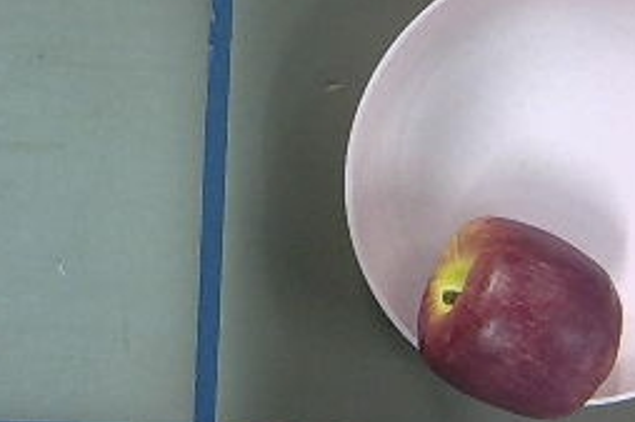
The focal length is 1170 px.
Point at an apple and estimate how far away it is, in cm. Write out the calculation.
Pixel: (518, 323)
Edge pixels: (433, 276), (610, 364)
Apparent size = sqrt((610 - 433)**2 + (364 - 276)**2) = 198 px
True size ~ 7.5 cm
Distance from the camera = focal length * true size / apparent size = 1170 * 7.5 / 198 = 44.3 cm
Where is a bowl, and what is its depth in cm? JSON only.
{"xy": [591, 93], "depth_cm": 50.9}
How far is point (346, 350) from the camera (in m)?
0.53
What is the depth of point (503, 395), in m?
0.46
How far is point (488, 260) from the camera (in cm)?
46.0
